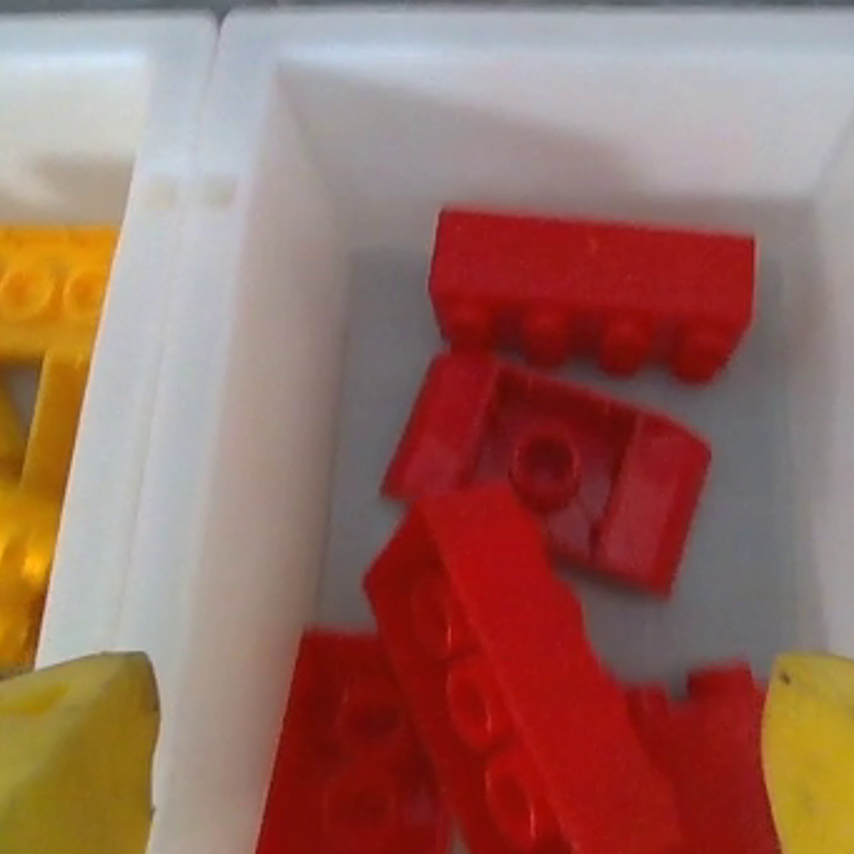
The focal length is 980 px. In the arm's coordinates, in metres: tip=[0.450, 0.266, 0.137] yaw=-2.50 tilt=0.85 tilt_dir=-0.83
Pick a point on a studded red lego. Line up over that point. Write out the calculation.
Studded red lego: at (354, 842)
Going straight down, the gripper lands at: (512, 712)
Offset right in the picture ≈ -0.029 m
Offset up in the picture ≈ -0.021 m
Picture right, in the arm's axes = (cos(yaw), sin(yaw)) = (cos(-2.50), sin(-2.50)) = (-0.801, -0.598)
Picture up, in the arm's axes = (-sin(yaw), cos(yaw)) = (0.598, -0.801)
Move = offset right × picture right + offset up × picture up = -0.029 × (-0.801, -0.598) + (-0.021) × (0.598, -0.801) = (0.011, 0.034) m
Goal = tip + move = (0.450, 0.266) + (0.011, 0.034) = (0.461, 0.300) m
Distance to move = √(0.011² + 0.034²) = 0.036 m
Lined up already (within 0.02 m)? 0.036 ≥ 0.02, so no
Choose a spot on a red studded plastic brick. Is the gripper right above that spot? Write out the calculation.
Red studded plastic brick: at (554, 790)
Going straight down, the gripper lands at: (512, 712)
Offset right in the picture ≈ 0.006 m
Offset up in the picture ≈ -0.011 m
Picture right, in the arm's axes = (cos(yaw), sin(yaw)) = (cos(-2.50), sin(-2.50)) = (-0.801, -0.598)
Picture up, in the arm's axes = (-sin(yaw), cos(yaw)) = (0.598, -0.801)
Move = offset right × picture right + offset up × picture up = 0.006 × (-0.801, -0.598) + (-0.011) × (0.598, -0.801) = (-0.011, 0.005) m
Goal = tip + move = (0.450, 0.266) + (-0.011, 0.005) = (0.439, 0.271) m
Distance to move = √((-0.011)² + 0.005²) = 0.012 m
Lined up (within 0.02 m)? 0.012 < 0.02, so yes
